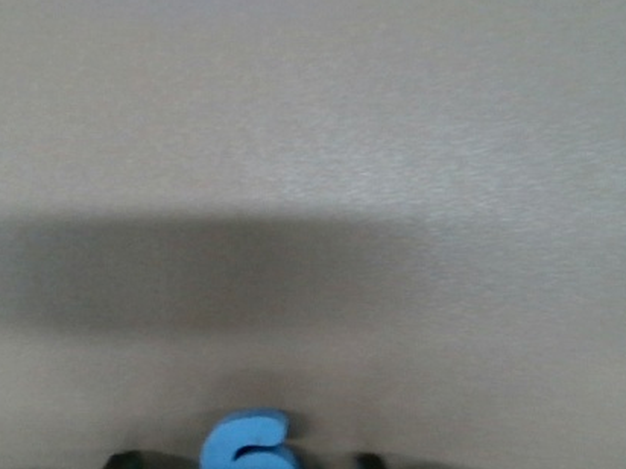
Question: What distance separates pixel <122, 269> from the camera in m?
Answer: About 0.147 meters.

Question: What's the camera depth reading for pixel <87, 418> in m?
Answer: The depth is 0.147 meters.

Question: Find the distance between pixel <366, 330> and the camera. Give it in m.
Answer: Depth: 0.148 meters.

